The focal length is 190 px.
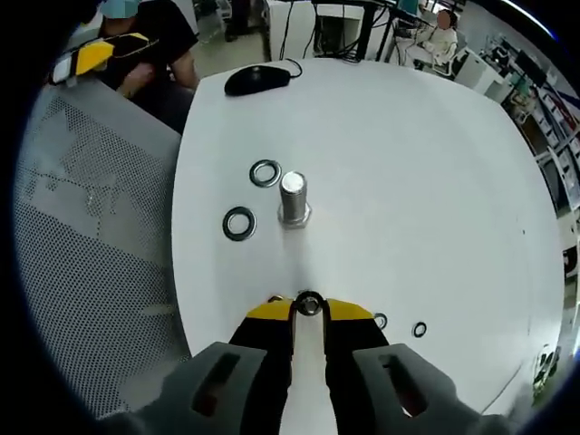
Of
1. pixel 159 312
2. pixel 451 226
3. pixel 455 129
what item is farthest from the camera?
pixel 455 129

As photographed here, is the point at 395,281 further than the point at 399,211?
No

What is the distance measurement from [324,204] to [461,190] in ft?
0.71

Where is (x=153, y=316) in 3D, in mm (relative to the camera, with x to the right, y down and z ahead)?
(-169, 115, 145)

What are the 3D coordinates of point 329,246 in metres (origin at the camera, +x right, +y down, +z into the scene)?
(0.027, 0.030, 0.181)

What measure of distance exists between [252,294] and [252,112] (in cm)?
24.0

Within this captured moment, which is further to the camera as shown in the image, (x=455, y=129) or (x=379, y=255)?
(x=455, y=129)

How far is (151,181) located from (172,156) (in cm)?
5.5

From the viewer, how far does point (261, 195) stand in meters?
0.20

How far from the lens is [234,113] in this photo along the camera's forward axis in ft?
0.80

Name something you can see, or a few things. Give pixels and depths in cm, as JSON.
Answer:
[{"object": "steel threaded stud", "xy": [294, 199], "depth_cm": 13.5}, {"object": "white table", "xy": [416, 171], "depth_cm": 21.5}, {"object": "small washer", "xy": [309, 304], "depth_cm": 11.9}]

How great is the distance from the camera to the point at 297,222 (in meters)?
0.18

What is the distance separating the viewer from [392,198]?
20.1cm

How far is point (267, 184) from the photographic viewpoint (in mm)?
202

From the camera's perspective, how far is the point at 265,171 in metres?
0.21

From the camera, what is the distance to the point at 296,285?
0.552ft

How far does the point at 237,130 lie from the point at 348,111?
0.531ft

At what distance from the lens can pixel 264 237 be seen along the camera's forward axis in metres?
0.18
